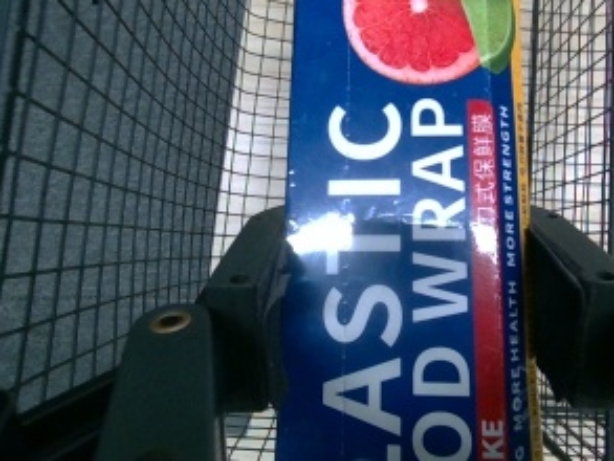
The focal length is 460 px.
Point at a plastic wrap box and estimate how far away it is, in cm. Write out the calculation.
Pixel: (401, 168)
Edge pixels: (286, 214), (526, 204)
Span in pixels = √((526 - 286)² + (214 - 204)²) = 240 px
Actual span ≈ 4.6 cm
Depth = focal length · actual span / span in pixels = 460 · 4.6 / 240 = 8.8 cm
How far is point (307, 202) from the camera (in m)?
0.087
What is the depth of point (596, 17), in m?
0.346
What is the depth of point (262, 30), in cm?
33.0
